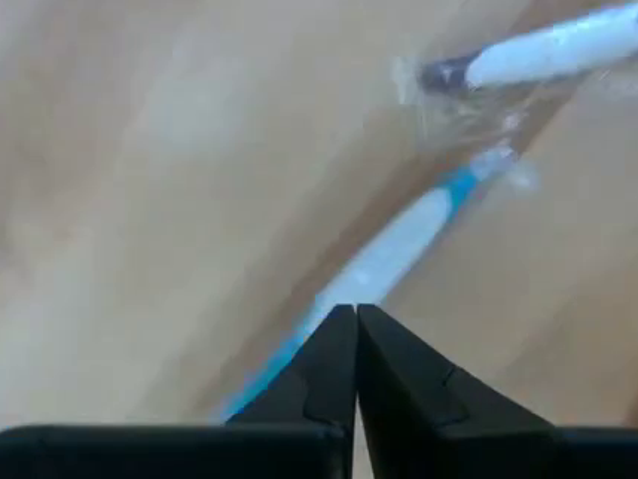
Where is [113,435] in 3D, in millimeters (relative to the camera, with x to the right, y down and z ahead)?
(-15, 14, 34)

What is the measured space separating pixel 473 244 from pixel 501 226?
11 mm

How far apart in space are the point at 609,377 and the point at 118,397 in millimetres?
162

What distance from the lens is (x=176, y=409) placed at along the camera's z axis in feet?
0.489

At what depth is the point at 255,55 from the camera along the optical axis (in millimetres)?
133

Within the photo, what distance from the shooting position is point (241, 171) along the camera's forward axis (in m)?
0.138

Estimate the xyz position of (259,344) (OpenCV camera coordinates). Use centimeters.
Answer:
(-1.8, 3.2, 14.8)

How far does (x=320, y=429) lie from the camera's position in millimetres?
35

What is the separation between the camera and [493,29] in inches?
5.48

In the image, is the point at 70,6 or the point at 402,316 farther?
the point at 402,316

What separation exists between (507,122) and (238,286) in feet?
0.312

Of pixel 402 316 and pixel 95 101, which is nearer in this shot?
pixel 95 101

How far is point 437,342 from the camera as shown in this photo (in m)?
0.156

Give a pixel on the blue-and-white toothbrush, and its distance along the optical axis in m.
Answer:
(382,261), 0.148 m

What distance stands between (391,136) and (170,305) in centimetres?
8.2

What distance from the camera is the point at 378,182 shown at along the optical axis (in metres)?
0.143

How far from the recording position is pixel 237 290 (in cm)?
14.4
